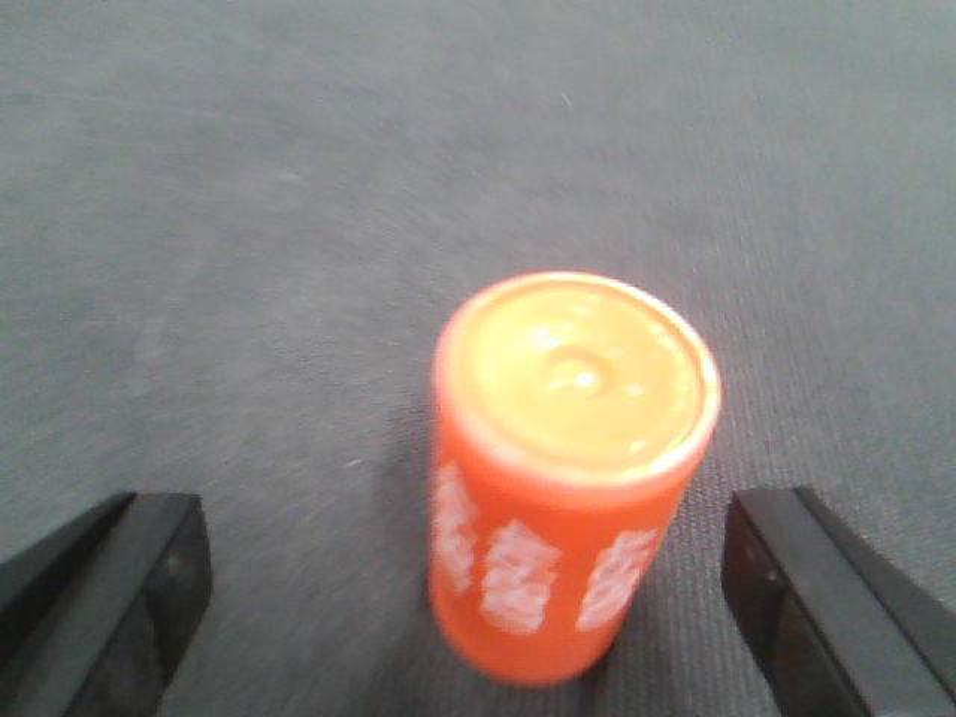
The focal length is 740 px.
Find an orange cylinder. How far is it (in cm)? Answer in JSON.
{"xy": [560, 480], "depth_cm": 10.8}
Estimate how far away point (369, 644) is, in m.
0.158
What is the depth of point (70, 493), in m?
0.175
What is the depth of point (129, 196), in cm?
25.0
